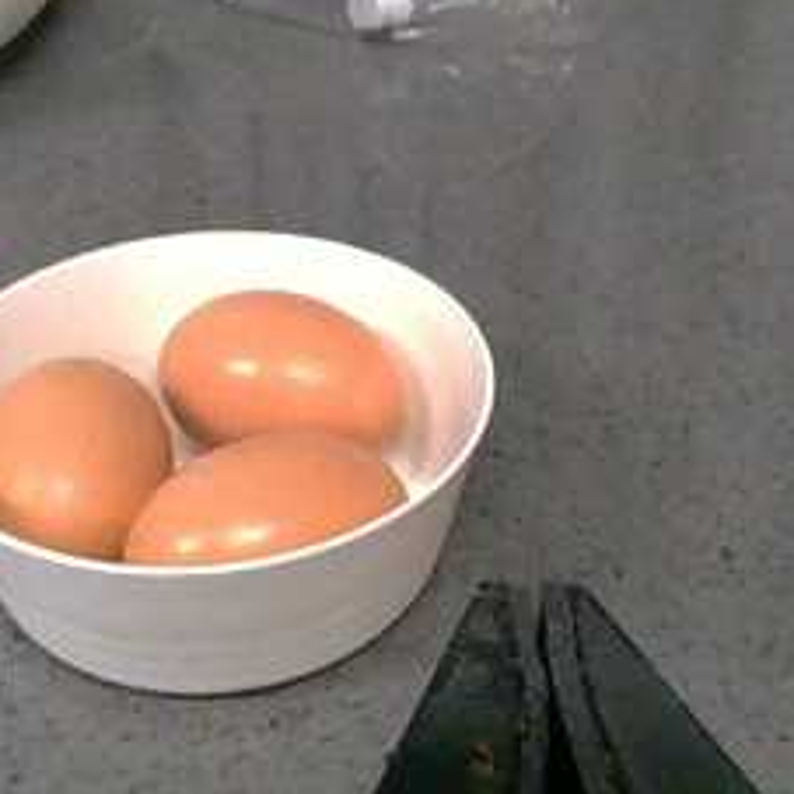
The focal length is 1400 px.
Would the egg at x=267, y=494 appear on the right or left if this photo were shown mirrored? right
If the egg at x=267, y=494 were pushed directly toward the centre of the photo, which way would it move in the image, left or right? right
